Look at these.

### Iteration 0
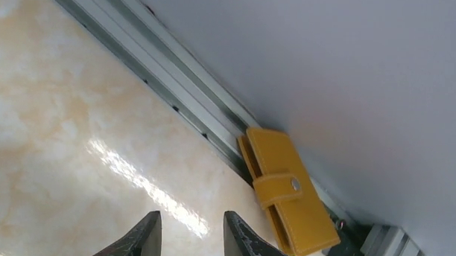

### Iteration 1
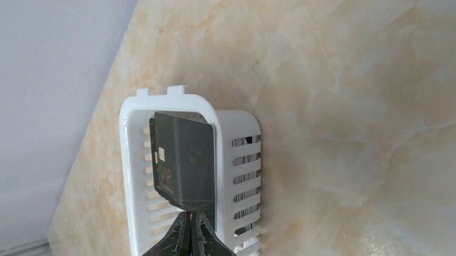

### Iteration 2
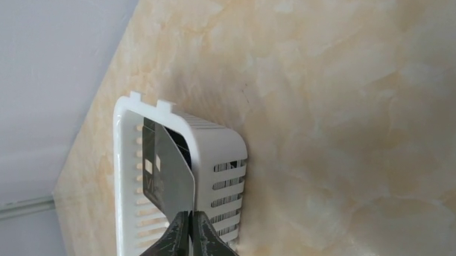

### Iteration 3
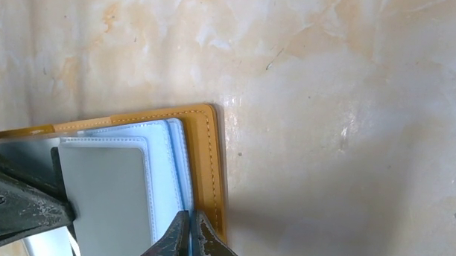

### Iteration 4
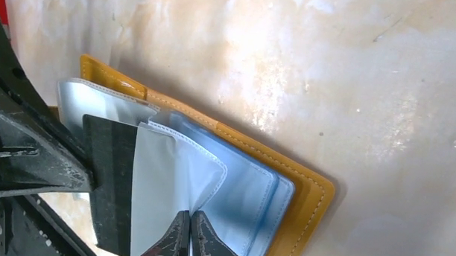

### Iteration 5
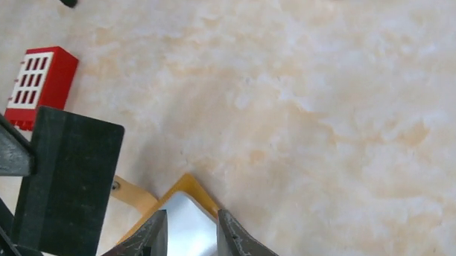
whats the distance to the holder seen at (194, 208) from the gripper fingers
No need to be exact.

0.11 metres

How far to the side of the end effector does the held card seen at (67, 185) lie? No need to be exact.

0.07 metres to the left

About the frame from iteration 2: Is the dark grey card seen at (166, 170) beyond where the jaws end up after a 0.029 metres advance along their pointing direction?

yes

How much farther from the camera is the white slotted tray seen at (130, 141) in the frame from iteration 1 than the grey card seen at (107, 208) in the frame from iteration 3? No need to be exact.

0.06 metres

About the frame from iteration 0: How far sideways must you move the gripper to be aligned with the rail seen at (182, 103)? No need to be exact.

0.01 metres to the left

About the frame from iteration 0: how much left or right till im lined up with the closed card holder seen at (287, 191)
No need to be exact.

0.07 metres to the right

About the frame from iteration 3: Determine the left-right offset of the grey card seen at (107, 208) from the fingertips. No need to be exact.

0.04 metres to the left

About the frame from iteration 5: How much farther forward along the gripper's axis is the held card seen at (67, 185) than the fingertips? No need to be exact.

0.04 metres

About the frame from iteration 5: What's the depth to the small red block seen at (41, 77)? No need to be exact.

0.38 metres

